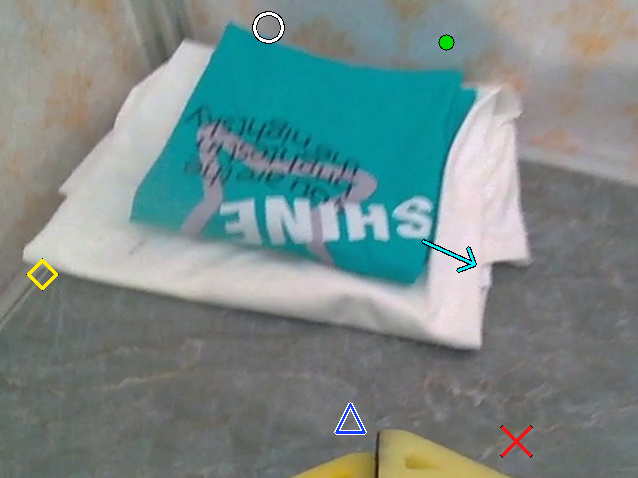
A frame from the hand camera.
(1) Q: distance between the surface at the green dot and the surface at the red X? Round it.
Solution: 31 centimetres
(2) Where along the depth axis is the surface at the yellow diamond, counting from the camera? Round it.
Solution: 41 centimetres
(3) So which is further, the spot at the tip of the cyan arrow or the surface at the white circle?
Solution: the surface at the white circle
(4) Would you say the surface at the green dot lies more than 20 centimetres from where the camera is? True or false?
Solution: true
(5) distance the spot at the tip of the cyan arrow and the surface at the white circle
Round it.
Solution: 29 centimetres
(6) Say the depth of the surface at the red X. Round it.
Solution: 32 centimetres
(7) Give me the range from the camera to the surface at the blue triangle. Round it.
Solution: 34 centimetres
